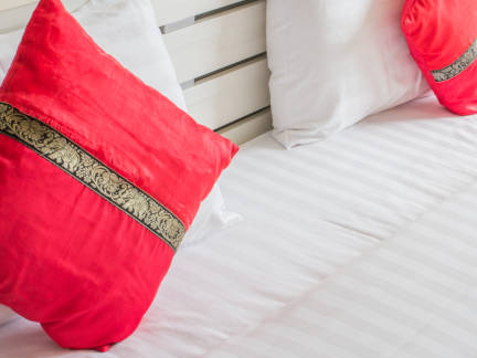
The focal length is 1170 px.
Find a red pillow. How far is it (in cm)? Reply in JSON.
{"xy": [73, 188], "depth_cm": 165.0}
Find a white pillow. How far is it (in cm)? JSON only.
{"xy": [343, 27], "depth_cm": 222.9}
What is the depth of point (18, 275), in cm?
161.8
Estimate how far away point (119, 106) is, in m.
1.73
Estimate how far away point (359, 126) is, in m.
2.34
